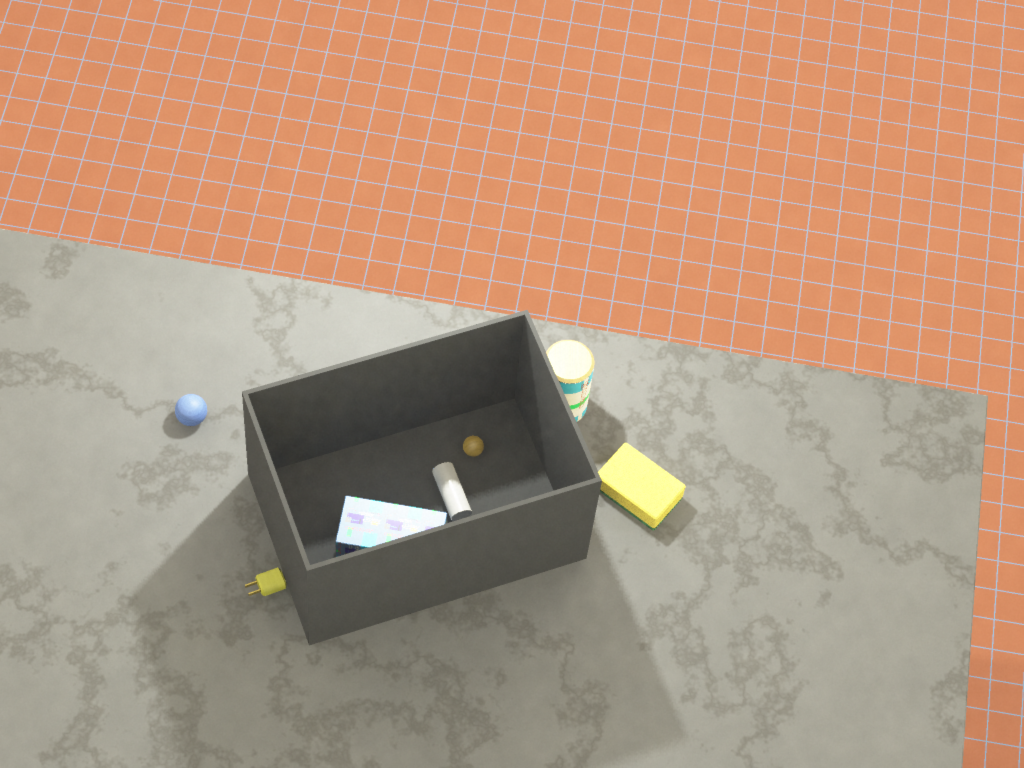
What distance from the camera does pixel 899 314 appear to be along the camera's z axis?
425.7cm

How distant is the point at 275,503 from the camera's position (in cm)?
297.3

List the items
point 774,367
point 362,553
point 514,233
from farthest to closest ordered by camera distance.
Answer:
point 514,233, point 774,367, point 362,553

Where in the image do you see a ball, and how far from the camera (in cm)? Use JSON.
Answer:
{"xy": [191, 410], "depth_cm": 316.8}

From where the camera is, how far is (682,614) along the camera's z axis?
310.7 centimetres

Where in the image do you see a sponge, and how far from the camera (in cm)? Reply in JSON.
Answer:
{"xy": [640, 486], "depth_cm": 315.7}

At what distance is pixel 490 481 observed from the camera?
3184 mm

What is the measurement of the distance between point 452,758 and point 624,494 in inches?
16.61

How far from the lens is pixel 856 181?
14.421 feet

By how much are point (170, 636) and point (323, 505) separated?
0.267m

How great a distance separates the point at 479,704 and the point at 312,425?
0.420 metres

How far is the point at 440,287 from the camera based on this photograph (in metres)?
4.227

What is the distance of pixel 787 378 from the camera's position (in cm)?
329.5

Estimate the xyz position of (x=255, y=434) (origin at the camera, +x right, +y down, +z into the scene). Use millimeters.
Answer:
(-317, 62, 2971)

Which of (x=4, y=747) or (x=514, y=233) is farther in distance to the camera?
(x=514, y=233)

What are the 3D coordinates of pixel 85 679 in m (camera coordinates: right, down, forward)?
(-0.535, 0.371, 3.012)

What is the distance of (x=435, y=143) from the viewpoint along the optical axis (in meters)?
4.381

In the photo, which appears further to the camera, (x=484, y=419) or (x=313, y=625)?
(x=484, y=419)

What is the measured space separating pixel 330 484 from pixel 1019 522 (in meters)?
1.420
